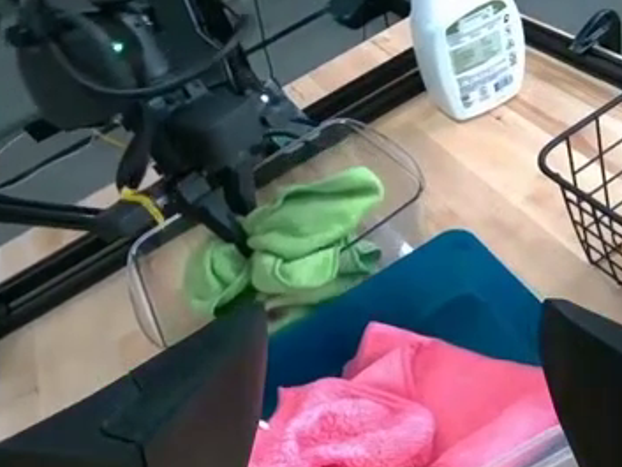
[request] how far is the point at (455, 78) from the point at (300, 229) in real life
Measure in centimetres.
[reply] 28.1 cm
[request] How far off is the point at (363, 325) from whoever took this picture? Measure in centimetres.
[reply] 45.9 cm
[request] What depth would a depth sensor at the camera report for the point at (455, 78)? Measure in centimetres.
[reply] 60.3 cm
[request] is the point at (414, 409) nearer to camera compared to the point at (263, 279)
[reply] yes
[request] At what distance from the camera does the point at (300, 229) appear? Measure in centimetres.
[reply] 44.3 cm
